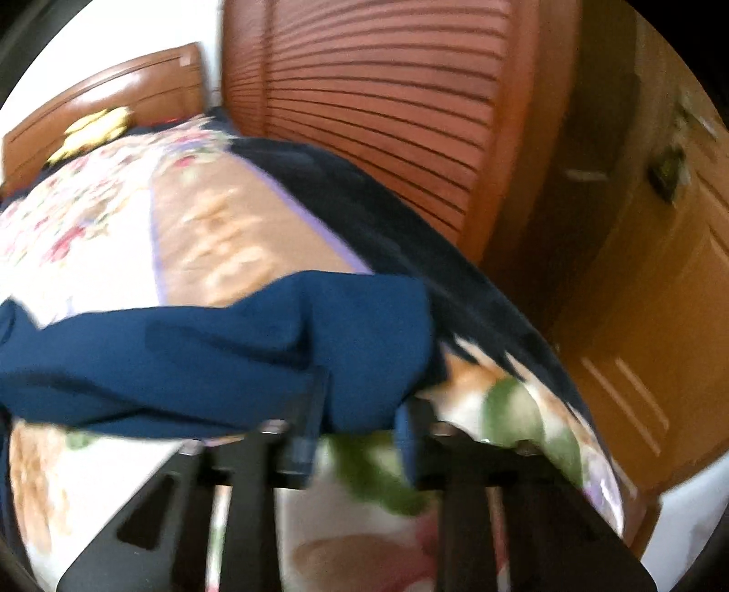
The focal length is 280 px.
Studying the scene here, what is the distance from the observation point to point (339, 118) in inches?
14.92

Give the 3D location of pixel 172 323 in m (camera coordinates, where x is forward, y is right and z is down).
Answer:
(0.121, -0.093, 0.011)

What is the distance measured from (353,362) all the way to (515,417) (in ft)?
0.332

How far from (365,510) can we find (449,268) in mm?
205

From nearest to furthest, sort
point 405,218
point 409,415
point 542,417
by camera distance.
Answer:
point 409,415
point 542,417
point 405,218

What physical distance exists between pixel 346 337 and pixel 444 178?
0.237 meters

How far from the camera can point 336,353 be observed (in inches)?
4.73

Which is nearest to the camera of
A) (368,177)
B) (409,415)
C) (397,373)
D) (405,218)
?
(409,415)

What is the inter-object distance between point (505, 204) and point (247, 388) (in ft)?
0.835

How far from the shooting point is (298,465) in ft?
0.213

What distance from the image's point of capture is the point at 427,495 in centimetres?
10.2

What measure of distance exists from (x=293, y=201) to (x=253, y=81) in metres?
0.718

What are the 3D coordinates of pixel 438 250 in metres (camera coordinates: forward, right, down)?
(0.259, 0.079, -0.050)

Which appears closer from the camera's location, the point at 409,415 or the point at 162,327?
the point at 409,415

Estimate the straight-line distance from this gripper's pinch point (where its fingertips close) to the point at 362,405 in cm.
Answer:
2.1

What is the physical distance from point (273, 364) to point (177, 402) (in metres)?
0.056

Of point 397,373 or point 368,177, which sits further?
point 368,177

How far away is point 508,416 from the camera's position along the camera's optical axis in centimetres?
13.2

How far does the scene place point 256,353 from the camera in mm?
123

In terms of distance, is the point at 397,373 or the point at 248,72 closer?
the point at 397,373

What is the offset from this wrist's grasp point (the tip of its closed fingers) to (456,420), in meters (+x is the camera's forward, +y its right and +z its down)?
(0.003, 0.052, 0.026)

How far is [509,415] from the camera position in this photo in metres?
0.133

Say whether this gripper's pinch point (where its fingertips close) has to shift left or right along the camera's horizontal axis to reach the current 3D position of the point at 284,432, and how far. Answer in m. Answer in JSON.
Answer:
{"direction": "left", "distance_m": 0.022}

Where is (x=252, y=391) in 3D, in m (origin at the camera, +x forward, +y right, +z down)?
(0.120, -0.048, 0.041)

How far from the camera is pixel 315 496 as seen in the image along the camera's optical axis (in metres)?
0.105

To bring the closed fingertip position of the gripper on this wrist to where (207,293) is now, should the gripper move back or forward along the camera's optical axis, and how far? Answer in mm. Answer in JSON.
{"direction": "forward", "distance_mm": 69}

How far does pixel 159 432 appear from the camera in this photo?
0.120 meters
